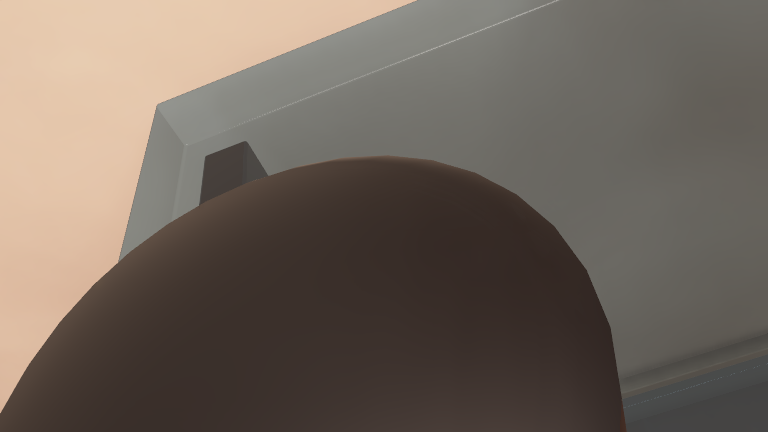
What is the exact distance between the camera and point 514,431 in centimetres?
10.3

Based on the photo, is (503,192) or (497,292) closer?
(497,292)

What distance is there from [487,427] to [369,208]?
2.58 inches

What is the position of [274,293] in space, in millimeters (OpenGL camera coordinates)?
(-26, -18, -144)

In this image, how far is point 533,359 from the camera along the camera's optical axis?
0.364ft

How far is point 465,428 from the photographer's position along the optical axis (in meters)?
0.106

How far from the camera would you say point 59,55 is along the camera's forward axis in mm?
434

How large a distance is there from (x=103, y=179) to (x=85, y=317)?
38.1 cm

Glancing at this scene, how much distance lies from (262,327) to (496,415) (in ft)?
0.188

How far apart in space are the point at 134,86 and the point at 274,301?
1.217ft

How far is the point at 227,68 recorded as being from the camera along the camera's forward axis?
45.8cm

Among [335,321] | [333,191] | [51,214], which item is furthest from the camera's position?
[51,214]

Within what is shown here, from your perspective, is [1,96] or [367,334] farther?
[1,96]

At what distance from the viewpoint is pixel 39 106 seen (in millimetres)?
456

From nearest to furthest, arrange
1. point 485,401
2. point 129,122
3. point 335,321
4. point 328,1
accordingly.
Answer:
1. point 485,401
2. point 335,321
3. point 328,1
4. point 129,122

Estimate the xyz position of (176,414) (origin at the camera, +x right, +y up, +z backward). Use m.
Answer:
(-0.043, -0.042, -0.129)

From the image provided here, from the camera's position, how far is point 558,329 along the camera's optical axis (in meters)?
0.114

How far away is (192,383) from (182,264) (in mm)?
40

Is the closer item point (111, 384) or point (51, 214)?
point (111, 384)

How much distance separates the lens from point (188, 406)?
0.130m

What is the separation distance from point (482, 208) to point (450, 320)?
31 millimetres

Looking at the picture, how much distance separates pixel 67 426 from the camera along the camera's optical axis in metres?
0.137

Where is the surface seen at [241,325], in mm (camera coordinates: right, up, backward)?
(-33, -25, -141)
